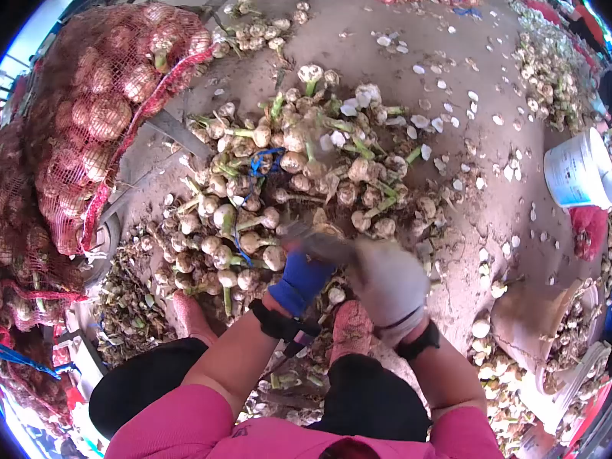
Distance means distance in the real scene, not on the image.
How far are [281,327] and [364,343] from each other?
0.873ft

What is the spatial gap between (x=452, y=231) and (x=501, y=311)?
269mm

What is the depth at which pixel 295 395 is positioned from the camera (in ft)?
1.732

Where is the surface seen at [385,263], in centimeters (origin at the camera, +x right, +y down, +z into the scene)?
(9.0, 3.8, 25.5)

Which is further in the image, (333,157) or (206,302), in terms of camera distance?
(206,302)

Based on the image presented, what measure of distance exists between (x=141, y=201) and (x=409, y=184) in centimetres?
80.6

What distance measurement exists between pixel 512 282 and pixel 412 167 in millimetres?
447

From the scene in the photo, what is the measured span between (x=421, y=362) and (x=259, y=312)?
0.771 feet

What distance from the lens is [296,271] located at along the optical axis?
333 millimetres

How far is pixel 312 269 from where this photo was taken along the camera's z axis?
0.330 metres

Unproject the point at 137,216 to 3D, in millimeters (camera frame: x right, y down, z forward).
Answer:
(-557, -47, 629)

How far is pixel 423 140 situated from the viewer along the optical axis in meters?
0.534

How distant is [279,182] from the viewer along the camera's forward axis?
581 mm

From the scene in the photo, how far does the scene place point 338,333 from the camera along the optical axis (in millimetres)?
503

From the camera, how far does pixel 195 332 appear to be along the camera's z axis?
515 mm

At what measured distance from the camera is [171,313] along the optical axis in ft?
1.994

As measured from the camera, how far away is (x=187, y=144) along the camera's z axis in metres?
0.466

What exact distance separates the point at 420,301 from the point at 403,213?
12.52 inches

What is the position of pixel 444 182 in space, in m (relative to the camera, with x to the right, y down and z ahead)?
(0.359, -0.126, 0.527)
